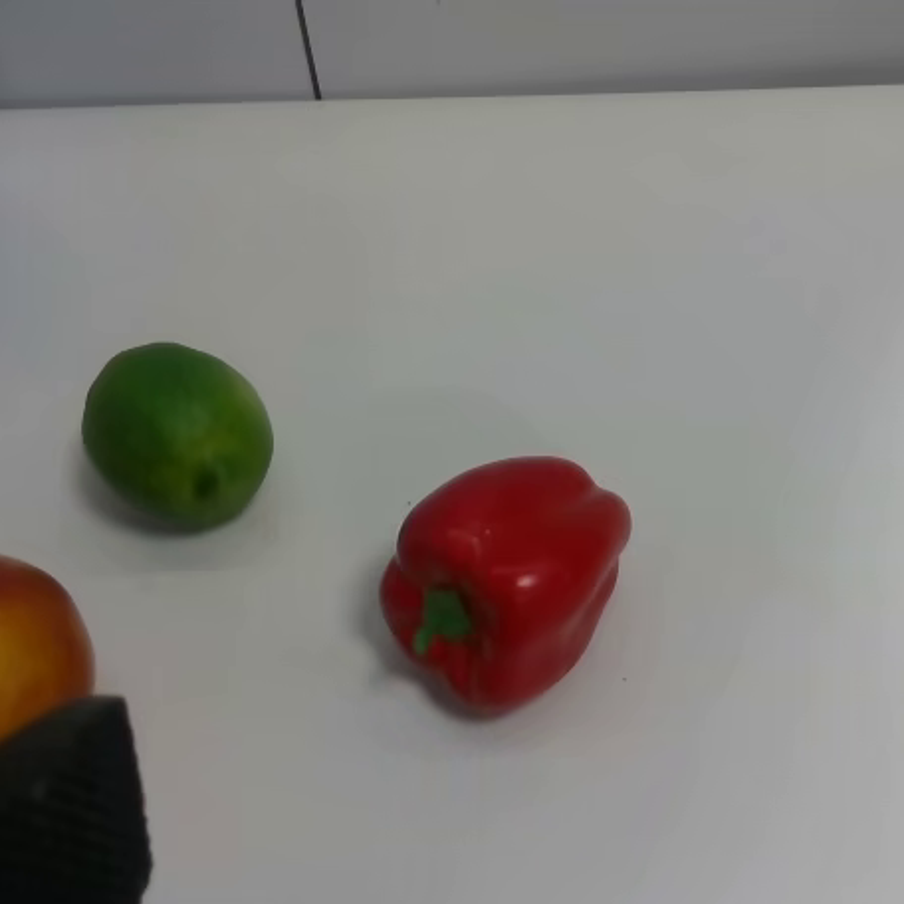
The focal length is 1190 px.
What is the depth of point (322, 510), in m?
0.469
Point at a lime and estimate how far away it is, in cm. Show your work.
Pixel: (175, 427)
Opposite edges: (90, 389), (265, 477)
Span in pixels = sqrt((265 - 90)^2 + (477 - 389)^2) = 196 px
Real span ≈ 6.9 cm
Distance from the camera = focal length * real span / span in pixels = 1190 * 6.9 / 196 = 41.9 cm
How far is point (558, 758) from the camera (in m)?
0.401
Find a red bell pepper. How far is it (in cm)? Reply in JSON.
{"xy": [496, 585], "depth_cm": 37.1}
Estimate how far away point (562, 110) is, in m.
0.665
